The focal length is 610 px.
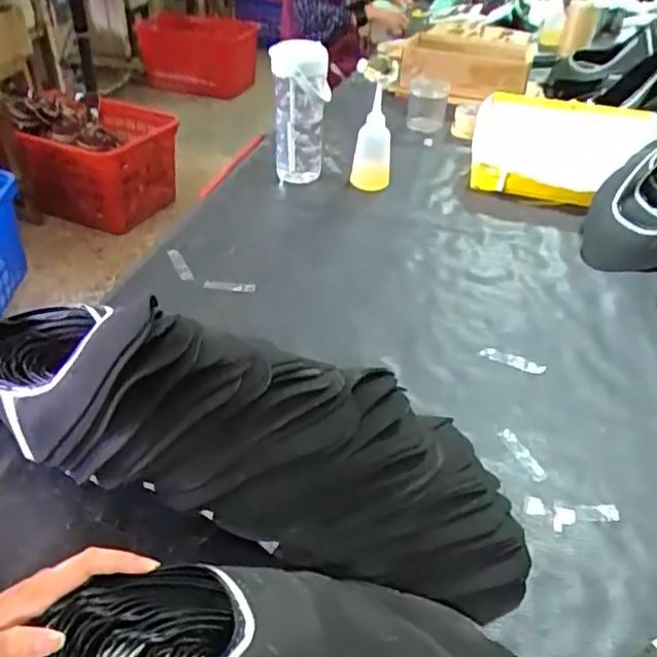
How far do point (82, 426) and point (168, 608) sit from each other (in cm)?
15.6

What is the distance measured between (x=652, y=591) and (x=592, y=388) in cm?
22.2

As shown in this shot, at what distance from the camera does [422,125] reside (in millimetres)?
1369

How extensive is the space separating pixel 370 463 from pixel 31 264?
2094 millimetres

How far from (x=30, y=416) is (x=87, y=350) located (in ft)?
0.243

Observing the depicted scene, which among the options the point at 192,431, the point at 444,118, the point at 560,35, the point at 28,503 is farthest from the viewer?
the point at 560,35

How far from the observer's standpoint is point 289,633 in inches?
13.85

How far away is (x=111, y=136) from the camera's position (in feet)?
7.603

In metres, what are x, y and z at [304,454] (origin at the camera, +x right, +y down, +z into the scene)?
(-0.018, 0.092, 0.445)

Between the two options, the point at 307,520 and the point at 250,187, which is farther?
the point at 250,187

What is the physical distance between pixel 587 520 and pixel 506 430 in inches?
4.44

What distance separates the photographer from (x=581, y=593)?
49.1cm

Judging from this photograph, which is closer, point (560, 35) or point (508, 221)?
point (508, 221)

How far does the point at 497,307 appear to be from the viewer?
2.587ft

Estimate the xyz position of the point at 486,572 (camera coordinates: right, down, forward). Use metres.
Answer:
(0.119, 0.183, 0.459)

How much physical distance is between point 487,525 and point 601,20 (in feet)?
6.531

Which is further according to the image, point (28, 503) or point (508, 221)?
point (508, 221)

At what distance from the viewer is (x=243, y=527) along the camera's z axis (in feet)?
1.573

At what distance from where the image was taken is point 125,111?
2.517 m

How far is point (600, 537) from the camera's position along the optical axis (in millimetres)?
530

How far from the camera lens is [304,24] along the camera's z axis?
83.33 inches

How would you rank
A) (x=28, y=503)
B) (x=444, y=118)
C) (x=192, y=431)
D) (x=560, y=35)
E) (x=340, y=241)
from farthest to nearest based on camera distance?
(x=560, y=35), (x=444, y=118), (x=340, y=241), (x=28, y=503), (x=192, y=431)

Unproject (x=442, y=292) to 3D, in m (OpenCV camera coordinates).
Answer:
(0.152, -0.048, 0.817)
